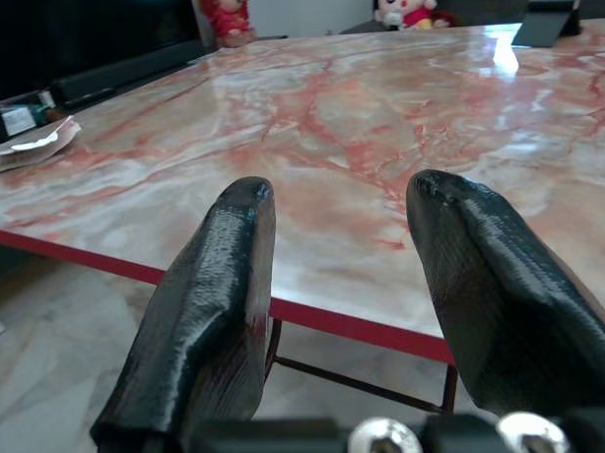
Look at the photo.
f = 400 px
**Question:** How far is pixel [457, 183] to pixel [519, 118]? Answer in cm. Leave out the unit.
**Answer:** 37.7

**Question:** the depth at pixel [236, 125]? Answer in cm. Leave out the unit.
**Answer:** 48.7

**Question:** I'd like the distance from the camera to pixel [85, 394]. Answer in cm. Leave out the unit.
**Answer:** 105.1

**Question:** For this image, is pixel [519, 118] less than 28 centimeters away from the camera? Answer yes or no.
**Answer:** No.

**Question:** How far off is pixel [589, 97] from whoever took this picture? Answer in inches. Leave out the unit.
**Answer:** 16.6

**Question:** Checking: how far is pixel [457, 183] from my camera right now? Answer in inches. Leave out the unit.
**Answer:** 3.1

